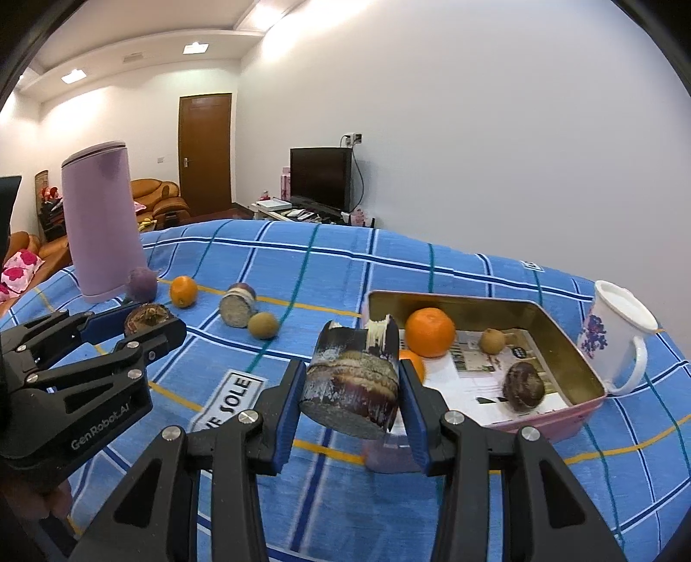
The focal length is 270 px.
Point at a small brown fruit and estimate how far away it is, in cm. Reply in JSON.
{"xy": [493, 340], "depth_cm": 23.3}
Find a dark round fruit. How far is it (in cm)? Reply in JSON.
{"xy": [523, 386], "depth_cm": 16.7}
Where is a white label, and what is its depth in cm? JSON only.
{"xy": [229, 400], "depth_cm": 17.9}
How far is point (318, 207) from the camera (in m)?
1.90
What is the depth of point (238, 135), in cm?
339.1
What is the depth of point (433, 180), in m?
1.29
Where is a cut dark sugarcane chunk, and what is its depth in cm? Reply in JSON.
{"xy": [352, 381], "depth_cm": 9.1}
